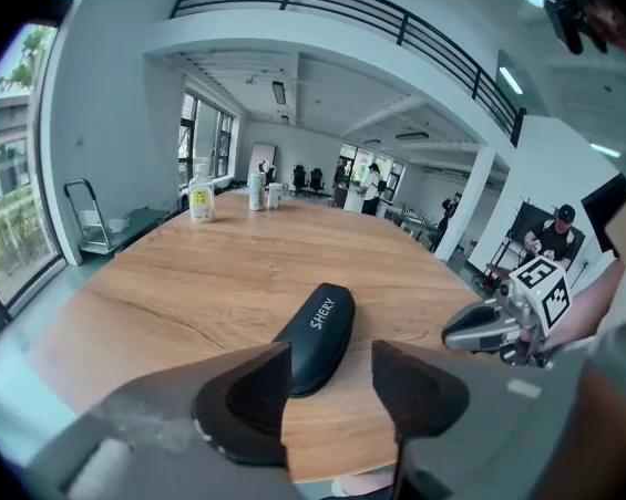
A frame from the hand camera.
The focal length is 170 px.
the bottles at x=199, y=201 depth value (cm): 43
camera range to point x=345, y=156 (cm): 469
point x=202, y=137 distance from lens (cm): 320
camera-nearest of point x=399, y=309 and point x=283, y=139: point x=399, y=309
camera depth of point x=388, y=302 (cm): 31
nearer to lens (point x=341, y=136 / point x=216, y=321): point x=216, y=321
